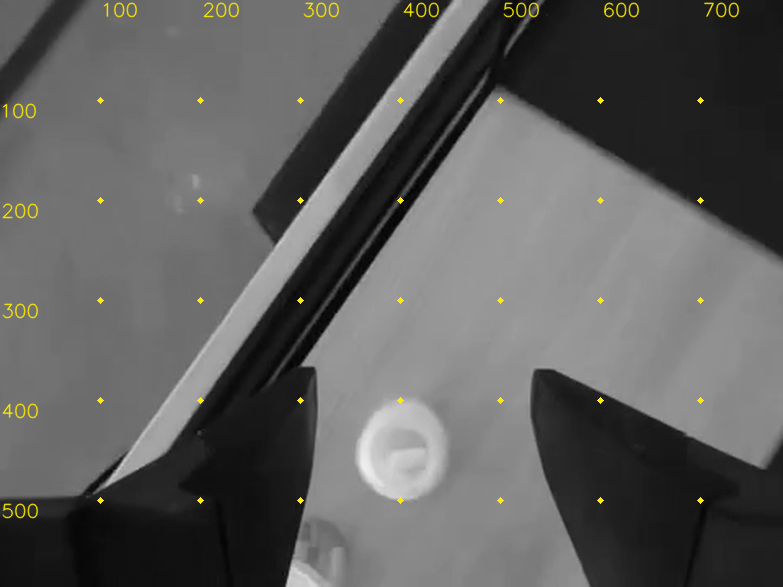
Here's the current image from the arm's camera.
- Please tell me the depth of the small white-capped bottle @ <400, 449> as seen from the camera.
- 18.5 centimeters
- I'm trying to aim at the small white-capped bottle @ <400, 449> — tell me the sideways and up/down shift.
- 0.3 centimeters to the left / 5.8 centimeters down
